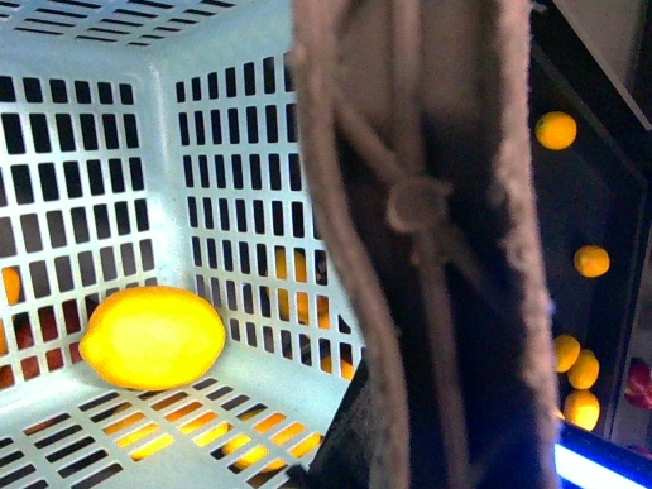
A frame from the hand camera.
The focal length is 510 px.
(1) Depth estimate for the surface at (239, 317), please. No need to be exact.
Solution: Maybe 33cm.
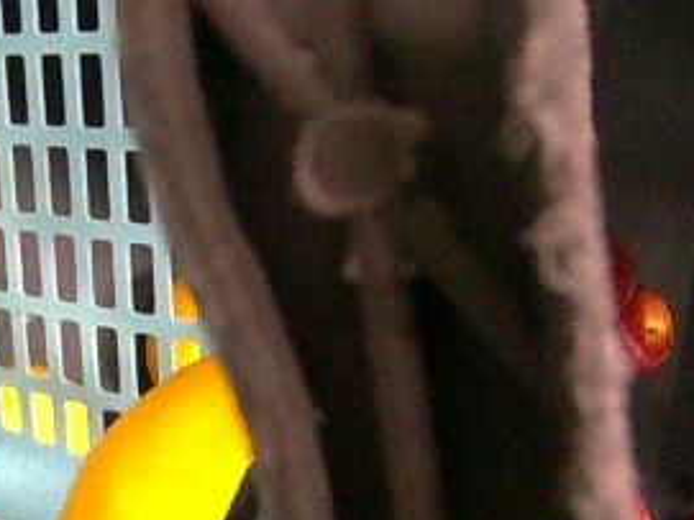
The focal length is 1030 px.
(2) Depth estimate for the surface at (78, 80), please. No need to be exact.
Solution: Maybe 29cm.
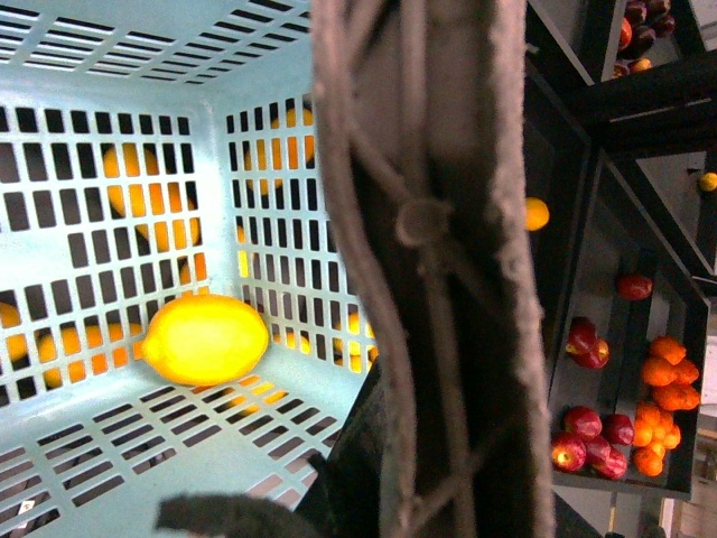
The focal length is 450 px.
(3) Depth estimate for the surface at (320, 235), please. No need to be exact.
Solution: Maybe 29cm.
